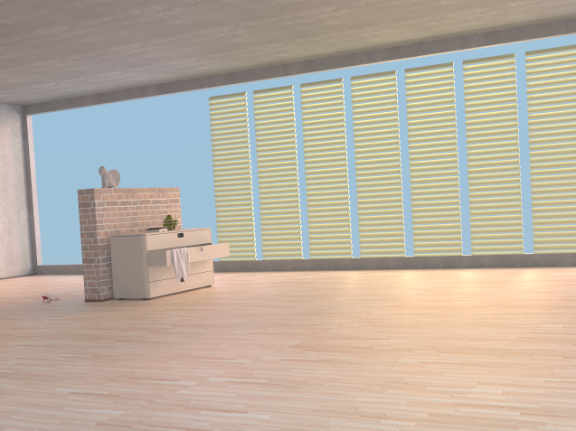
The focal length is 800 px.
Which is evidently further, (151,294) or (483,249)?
(483,249)

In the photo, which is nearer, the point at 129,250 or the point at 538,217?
the point at 129,250

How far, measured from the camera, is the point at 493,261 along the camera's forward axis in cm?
863

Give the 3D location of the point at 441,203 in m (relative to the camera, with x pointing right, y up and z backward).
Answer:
(1.68, 0.12, -8.89)

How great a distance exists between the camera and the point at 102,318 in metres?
6.13

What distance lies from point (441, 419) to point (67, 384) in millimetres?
1829

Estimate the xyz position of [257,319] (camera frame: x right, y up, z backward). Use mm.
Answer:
(-217, -733, -5624)

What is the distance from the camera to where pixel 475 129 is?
28.5ft

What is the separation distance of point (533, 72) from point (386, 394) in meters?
6.00

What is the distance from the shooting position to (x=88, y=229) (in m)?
7.39

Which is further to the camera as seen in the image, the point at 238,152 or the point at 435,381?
the point at 238,152

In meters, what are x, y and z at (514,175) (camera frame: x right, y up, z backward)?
(2.36, 0.41, -8.53)

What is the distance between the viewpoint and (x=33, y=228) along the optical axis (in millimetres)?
11522

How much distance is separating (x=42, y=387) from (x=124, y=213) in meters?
4.13

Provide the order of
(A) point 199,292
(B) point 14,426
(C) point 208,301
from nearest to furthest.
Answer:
1. (B) point 14,426
2. (C) point 208,301
3. (A) point 199,292

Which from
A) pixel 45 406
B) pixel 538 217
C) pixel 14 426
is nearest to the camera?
pixel 14 426

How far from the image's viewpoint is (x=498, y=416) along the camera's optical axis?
2.85m

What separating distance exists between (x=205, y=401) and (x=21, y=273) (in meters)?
8.80

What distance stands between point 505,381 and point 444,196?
564 cm

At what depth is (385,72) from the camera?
30.0ft

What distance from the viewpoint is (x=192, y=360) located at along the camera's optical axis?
13.8ft

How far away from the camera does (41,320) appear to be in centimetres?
621

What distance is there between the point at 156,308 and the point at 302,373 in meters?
3.09
